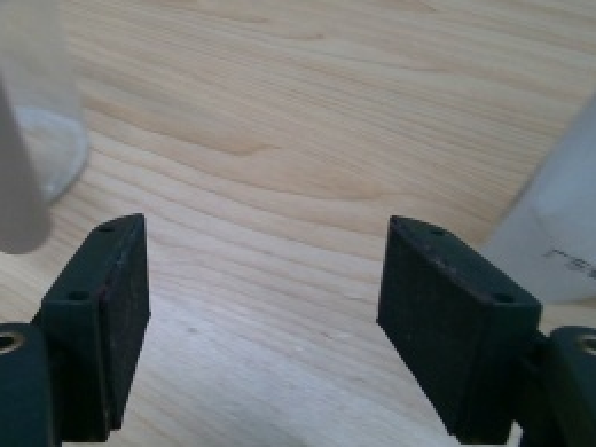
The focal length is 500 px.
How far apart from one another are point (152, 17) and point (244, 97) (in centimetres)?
8.9

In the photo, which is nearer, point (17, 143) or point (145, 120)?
point (17, 143)

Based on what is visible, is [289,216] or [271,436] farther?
[289,216]

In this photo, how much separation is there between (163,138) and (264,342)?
0.102 m

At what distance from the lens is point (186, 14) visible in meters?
0.276

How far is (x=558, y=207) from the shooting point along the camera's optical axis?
148 millimetres

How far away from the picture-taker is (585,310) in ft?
0.569

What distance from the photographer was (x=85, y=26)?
257 millimetres

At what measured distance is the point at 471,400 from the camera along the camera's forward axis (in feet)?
0.263

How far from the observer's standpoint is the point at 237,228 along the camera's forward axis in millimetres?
177

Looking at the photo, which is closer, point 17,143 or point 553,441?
point 553,441

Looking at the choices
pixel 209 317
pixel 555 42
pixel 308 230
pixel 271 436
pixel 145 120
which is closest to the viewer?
pixel 271 436

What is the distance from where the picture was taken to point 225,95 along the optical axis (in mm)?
229

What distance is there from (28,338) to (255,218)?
0.395 feet

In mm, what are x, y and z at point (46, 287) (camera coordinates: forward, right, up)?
(150, -80, -21)

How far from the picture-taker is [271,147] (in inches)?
8.20

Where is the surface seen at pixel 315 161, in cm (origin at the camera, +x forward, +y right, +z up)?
(20.6, 0.6, 2.5)

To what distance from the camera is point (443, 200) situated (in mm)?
200

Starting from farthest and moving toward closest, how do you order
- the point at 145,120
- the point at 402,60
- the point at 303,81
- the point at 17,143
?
the point at 402,60 > the point at 303,81 > the point at 145,120 > the point at 17,143

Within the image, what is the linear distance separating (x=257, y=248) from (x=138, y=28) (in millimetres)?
162

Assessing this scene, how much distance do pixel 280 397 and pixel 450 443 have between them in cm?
4.6

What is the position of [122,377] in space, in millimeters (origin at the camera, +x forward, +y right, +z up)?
(77, -28, -25)
